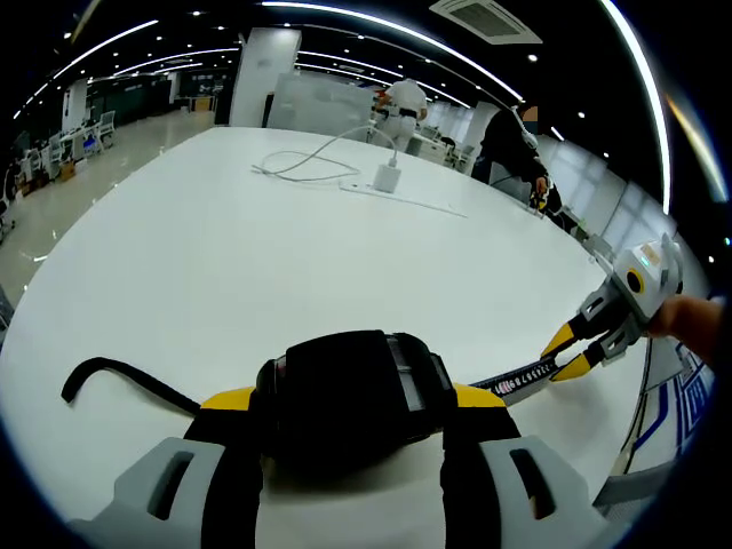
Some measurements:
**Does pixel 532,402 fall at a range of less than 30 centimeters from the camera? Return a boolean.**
true

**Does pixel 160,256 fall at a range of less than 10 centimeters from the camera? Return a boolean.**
false

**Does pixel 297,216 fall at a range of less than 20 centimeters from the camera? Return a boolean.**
false

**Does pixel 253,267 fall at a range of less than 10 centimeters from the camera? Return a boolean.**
false

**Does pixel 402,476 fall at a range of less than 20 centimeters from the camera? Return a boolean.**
true

